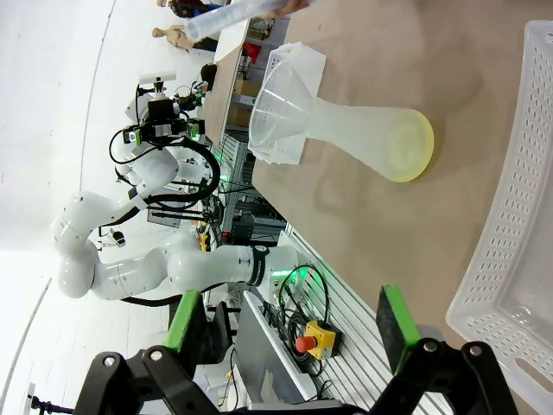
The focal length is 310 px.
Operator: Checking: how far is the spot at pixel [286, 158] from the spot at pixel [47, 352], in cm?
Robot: 323.7 cm
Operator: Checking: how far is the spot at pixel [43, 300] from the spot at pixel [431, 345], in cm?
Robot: 414.4 cm
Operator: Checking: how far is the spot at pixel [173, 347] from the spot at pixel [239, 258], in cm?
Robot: 79.6 cm
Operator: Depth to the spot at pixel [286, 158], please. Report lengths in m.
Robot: 0.713 m
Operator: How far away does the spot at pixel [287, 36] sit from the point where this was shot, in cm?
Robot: 89.6 cm
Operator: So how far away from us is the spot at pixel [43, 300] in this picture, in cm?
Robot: 291.1 cm
